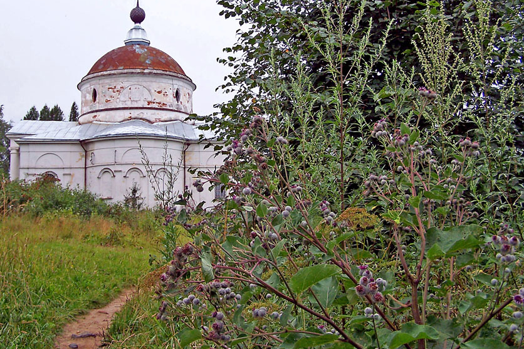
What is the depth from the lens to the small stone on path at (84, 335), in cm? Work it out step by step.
Opposite edges: (70, 336), (97, 334)
True size across the view ≈ 26.4 cm
Apparent size = √((97 - 70)² + (336 - 334)²) = 27 px
Focal length ≈ 470 px
Distance from the camera = focal length × true size / apparent size = 470 × 26.4 / 27 = 459.6 cm
